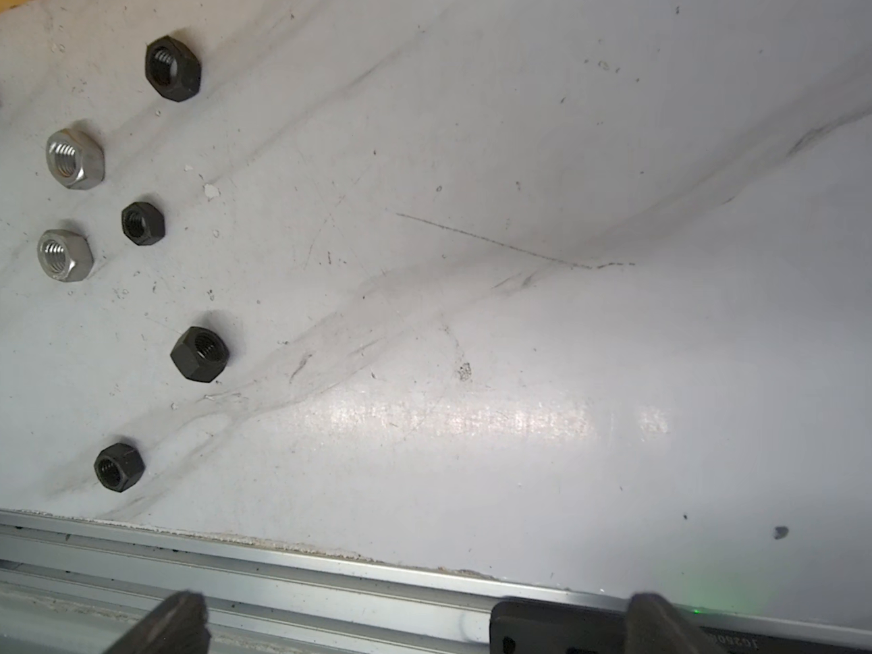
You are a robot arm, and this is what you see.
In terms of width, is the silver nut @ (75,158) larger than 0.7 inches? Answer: yep
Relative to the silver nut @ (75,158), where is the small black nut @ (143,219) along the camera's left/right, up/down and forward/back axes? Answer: right 1.3 inches / down 1.1 inches / forward 0.0 inches
